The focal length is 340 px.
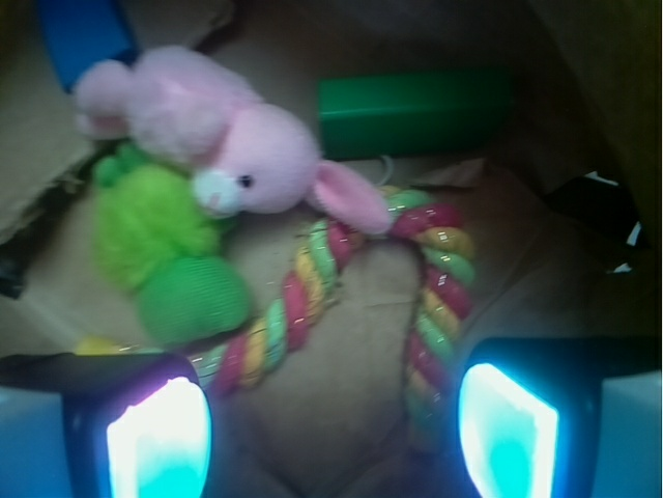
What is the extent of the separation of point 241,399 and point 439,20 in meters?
0.154

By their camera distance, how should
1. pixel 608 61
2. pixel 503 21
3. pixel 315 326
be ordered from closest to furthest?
pixel 608 61 → pixel 503 21 → pixel 315 326

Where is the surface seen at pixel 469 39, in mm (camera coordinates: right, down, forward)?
(51, -71, 108)

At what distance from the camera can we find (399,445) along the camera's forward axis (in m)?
0.130

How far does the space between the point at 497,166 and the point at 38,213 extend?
0.519 ft

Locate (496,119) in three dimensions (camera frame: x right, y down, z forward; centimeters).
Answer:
(5.8, -4.3, 10.6)

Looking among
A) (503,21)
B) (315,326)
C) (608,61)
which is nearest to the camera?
(608,61)

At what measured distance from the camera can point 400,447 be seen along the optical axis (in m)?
0.130

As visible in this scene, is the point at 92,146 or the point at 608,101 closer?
the point at 608,101

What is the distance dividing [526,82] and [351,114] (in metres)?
0.060

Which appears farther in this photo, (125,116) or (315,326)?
(315,326)

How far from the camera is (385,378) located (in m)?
0.132

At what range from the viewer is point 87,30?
0.109 m

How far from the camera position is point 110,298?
0.130 meters

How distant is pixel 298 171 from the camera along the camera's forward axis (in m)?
0.100

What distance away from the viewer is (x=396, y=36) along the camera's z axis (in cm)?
11.9

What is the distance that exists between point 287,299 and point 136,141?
69 millimetres

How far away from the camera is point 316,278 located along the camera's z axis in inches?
4.64

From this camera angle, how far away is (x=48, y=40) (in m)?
0.108

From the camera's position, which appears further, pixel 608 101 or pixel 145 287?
pixel 145 287

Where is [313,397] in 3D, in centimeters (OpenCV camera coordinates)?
(-0.1, 5.6, 13.2)

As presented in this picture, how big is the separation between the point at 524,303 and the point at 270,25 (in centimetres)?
14.0

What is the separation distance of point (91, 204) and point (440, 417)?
15.1 cm
